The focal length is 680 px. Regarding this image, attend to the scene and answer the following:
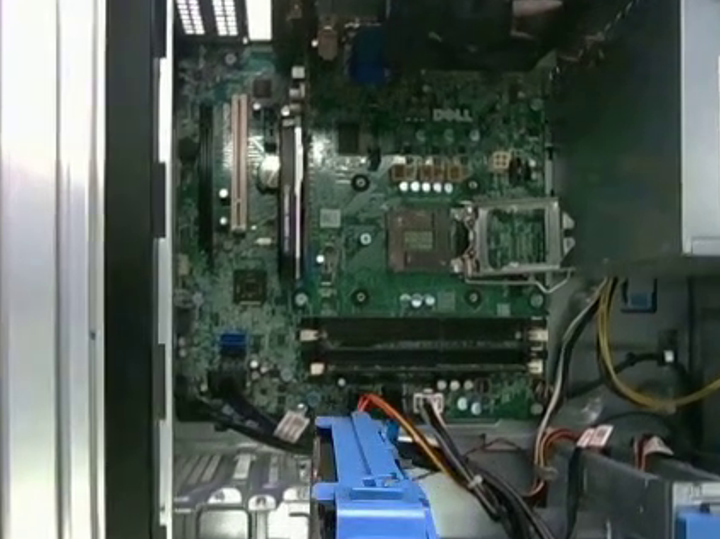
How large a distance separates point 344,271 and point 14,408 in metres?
0.235

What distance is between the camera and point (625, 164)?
37.6 centimetres

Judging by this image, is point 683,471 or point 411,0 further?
point 683,471

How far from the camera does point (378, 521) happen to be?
0.127m

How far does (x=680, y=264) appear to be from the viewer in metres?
0.367

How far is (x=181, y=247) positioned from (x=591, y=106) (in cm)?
26.5

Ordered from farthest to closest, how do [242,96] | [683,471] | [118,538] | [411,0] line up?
[242,96]
[683,471]
[411,0]
[118,538]

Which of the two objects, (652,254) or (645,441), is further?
(645,441)

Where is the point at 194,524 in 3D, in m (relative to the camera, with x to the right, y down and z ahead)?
(-0.109, 0.168, 0.428)

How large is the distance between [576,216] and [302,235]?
17.8cm

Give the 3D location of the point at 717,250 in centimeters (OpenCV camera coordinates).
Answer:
(16.6, -0.8, 32.2)

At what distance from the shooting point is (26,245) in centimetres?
43.8

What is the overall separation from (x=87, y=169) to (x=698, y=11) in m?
0.362

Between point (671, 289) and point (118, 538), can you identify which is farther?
point (671, 289)

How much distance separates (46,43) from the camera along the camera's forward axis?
0.453 metres

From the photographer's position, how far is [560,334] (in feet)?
1.520

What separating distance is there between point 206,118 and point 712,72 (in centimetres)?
28.0

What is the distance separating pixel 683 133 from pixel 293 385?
0.845 ft

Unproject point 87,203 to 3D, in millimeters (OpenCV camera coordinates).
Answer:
(-181, -44, 445)

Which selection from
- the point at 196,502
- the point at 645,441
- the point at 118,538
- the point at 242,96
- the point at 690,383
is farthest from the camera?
the point at 690,383

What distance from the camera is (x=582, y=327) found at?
1.469 feet

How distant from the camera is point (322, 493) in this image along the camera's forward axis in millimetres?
148

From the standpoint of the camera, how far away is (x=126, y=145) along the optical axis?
0.910 ft
